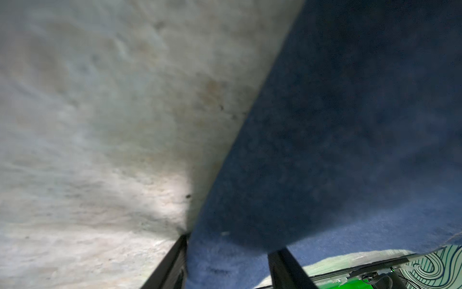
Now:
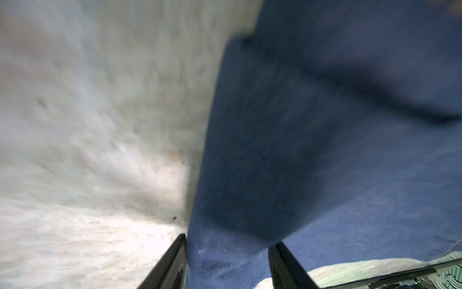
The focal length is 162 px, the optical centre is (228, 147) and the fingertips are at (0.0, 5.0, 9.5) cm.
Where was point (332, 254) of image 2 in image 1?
[346, 244]
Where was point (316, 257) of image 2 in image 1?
[330, 247]
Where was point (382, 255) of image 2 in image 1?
[386, 246]
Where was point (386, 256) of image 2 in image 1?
[387, 247]
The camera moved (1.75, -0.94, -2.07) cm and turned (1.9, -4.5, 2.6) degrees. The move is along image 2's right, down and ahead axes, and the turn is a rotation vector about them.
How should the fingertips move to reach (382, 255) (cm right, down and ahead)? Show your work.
In image 1: (386, 246)
Lens distortion: small
With the camera's turn undone = (386, 246) rotated by (-1.9, 4.5, -2.6) degrees = (422, 254)
Shift in x = 422 - 382 = 40 px
Pixels from centre = 422 - 228 = 194 px
Depth = (focal length * move right - pixels from centre * move ahead) / shift = (162 * 1.75 - 194 * (-2.07)) / 40 = (283.5 - (-401.58)) / 40 = 685.08 / 40 = 17.1 cm
Right of the camera ≈ 16.4 cm
Down from the camera ≈ 10.7 cm
Offset = (right, down, depth) - fingertips = (16.4, 10.7, 17.1) - (0.0, 5.0, 9.5) = (16.4, 5.7, 7.6) cm
Between the fingers? no
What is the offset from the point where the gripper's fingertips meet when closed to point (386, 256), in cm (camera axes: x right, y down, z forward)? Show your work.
In image 1: (387, 247)
Lens distortion: small
With the camera's turn undone = (387, 247) rotated by (-1.9, 4.5, -2.6) degrees = (423, 256)
Shift in x = 423 - 386 = 37 px
Pixels from centre = 423 - 228 = 195 px
Depth = (focal length * move right - pixels from centre * move ahead) / shift = (162 * 1.75 - 195 * (-2.07)) / 37 = (283.5 - (-403.65)) / 37 = 687.15 / 37 = 18.6 cm
Right of the camera ≈ 18.2 cm
Down from the camera ≈ 11.8 cm
Offset = (right, down, depth) - fingertips = (18.2, 11.8, 18.6) - (0.0, 5.0, 9.5) = (18.2, 6.8, 9.1) cm
Between the fingers? no
